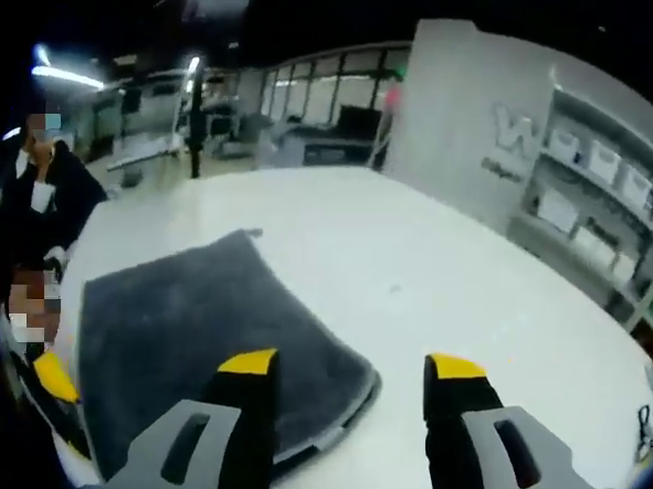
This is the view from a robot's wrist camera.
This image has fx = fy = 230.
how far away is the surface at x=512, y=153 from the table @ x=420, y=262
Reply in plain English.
The straight-line distance between the table @ x=420, y=262 and the surface at x=512, y=153 is 220.7 centimetres.

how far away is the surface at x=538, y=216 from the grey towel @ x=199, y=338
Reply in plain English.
The straight-line distance between the grey towel @ x=199, y=338 and the surface at x=538, y=216 is 221.4 centimetres.

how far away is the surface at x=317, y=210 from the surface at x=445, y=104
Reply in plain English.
The straight-line distance between the surface at x=445, y=104 and the surface at x=317, y=210 is 237.1 centimetres.

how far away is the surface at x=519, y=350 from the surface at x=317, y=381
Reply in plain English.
The straight-line distance between the surface at x=317, y=381 and the surface at x=519, y=350 is 32.9 centimetres.

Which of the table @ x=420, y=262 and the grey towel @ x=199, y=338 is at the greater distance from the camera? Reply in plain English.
Comparing the grey towel @ x=199, y=338 and the table @ x=420, y=262, the more distant object is the table.

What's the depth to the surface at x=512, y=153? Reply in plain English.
Looking through the camera, the surface at x=512, y=153 is about 163.5 centimetres away.

